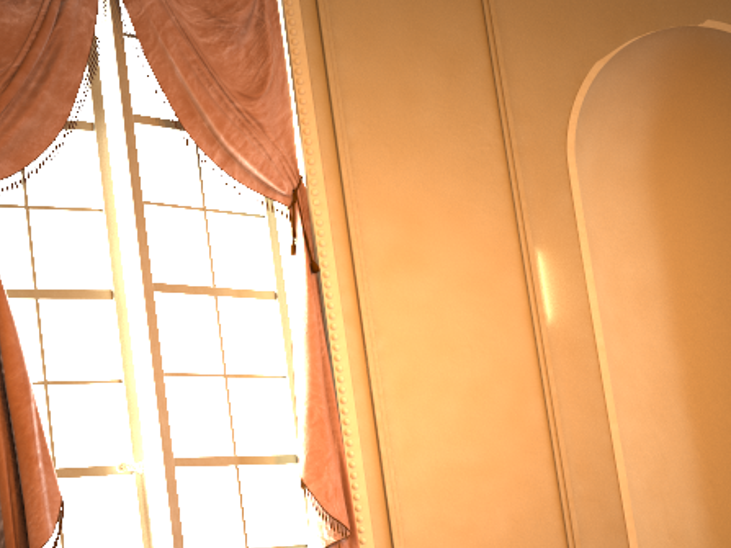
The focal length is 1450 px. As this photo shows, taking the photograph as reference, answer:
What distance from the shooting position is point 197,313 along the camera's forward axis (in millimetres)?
5174

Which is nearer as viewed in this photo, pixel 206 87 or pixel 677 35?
pixel 206 87

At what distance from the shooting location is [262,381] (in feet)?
17.4

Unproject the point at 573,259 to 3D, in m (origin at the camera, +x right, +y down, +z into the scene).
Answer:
(0.78, -0.05, 5.51)

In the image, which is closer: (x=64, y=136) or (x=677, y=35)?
(x=64, y=136)

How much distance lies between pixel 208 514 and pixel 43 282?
3.21 feet

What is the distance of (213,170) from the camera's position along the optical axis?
524 cm

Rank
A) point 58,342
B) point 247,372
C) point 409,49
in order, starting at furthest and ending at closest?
point 409,49, point 247,372, point 58,342

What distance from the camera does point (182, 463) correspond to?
494cm

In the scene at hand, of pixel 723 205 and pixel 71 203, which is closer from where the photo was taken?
pixel 71 203

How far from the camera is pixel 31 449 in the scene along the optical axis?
435cm

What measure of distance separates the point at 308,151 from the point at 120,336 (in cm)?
98

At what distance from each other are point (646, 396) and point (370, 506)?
1331 millimetres

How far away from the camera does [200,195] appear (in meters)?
5.34

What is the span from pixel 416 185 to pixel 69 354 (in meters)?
1.45

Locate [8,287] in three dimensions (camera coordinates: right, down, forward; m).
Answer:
(-1.21, 0.04, 4.90)

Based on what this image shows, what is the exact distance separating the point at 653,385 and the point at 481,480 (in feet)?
3.17

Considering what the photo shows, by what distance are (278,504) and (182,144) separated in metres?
1.36

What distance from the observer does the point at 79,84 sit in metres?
5.05

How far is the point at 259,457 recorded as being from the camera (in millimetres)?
5174

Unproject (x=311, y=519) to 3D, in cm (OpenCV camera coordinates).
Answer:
(-19, 86, 501)

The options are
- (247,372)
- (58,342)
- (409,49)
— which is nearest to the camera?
(58,342)

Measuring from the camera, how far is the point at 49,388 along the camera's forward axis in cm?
487
